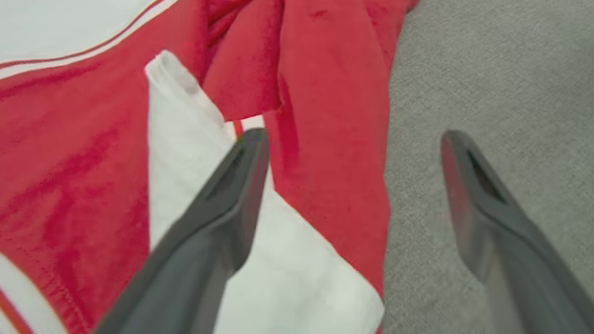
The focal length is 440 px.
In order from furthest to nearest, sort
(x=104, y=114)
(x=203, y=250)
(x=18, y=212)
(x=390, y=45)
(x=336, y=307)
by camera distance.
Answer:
(x=390, y=45) → (x=104, y=114) → (x=18, y=212) → (x=336, y=307) → (x=203, y=250)

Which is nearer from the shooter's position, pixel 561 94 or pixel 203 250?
pixel 203 250

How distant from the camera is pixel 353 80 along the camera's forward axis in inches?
7.60

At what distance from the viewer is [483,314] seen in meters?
0.17

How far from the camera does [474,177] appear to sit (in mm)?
86

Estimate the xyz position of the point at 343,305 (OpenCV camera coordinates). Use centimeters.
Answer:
(1.6, 4.7, 15.2)

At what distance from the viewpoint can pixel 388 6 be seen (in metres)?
0.24

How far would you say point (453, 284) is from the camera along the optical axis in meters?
0.18

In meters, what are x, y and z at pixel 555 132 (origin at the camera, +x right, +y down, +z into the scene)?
(0.146, -0.019, 0.231)

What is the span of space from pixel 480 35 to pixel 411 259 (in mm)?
174

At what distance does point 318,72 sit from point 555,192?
0.13 metres

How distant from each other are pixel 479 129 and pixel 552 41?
11.6 cm

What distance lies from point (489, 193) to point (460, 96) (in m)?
0.17

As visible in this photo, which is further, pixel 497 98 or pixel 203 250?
pixel 497 98

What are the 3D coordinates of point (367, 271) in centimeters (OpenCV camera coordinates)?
(2.6, 3.8, 16.2)

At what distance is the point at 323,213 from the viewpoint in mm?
166

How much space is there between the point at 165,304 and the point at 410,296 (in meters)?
0.13

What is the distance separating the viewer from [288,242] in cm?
16.0

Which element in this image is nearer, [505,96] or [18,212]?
[18,212]

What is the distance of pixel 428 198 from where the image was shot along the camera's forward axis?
200 millimetres

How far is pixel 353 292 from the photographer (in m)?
0.15

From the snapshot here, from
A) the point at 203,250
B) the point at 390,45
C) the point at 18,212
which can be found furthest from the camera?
the point at 390,45

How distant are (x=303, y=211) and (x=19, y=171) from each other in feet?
0.39
